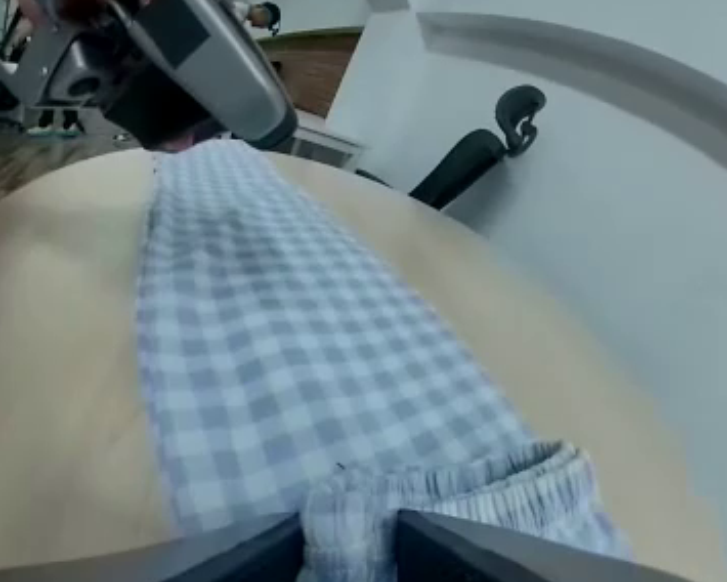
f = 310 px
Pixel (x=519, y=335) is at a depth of 14 inches.
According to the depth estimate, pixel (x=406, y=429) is 6 inches from the camera.
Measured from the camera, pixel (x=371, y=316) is 9 inches away.
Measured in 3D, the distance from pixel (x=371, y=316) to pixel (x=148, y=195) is 10 inches.
